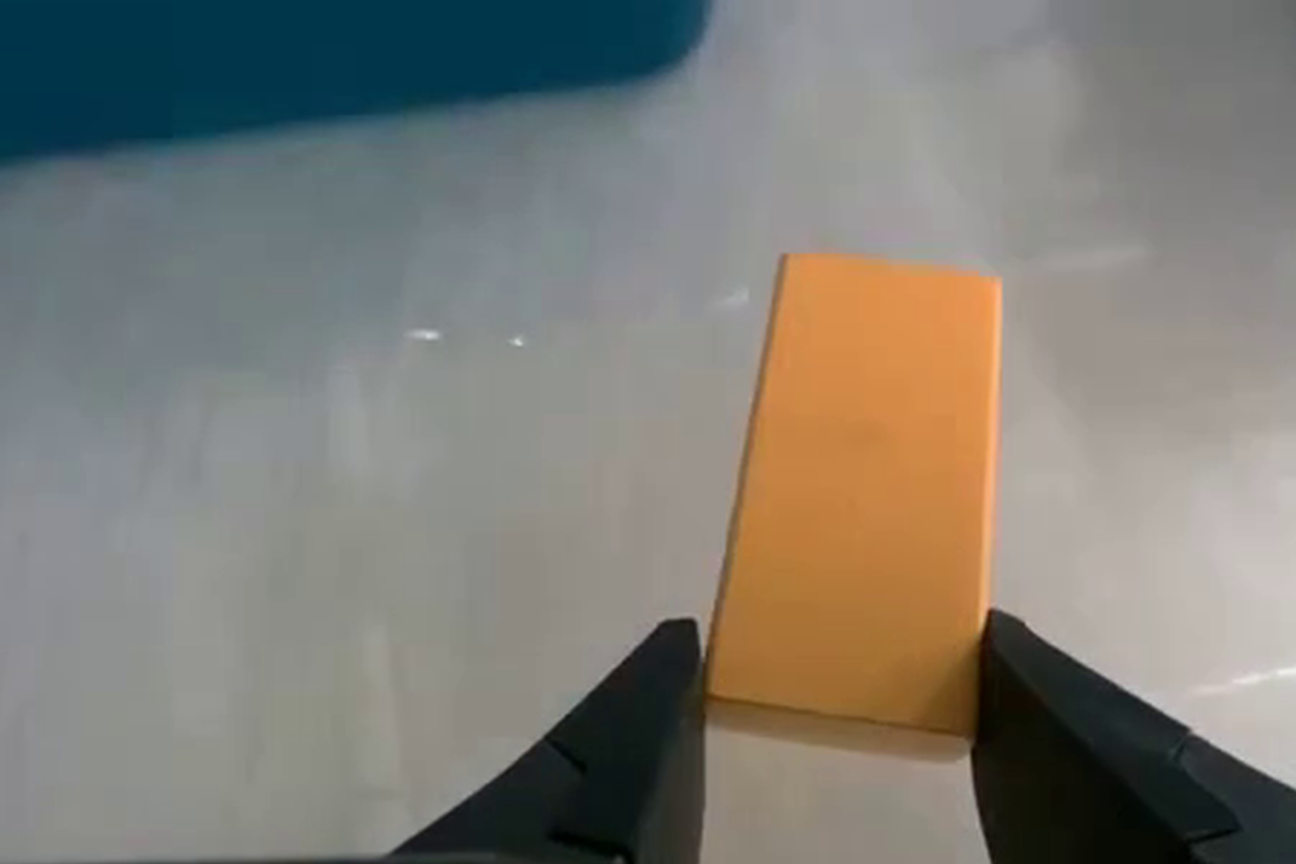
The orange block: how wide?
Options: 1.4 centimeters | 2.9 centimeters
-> 2.9 centimeters
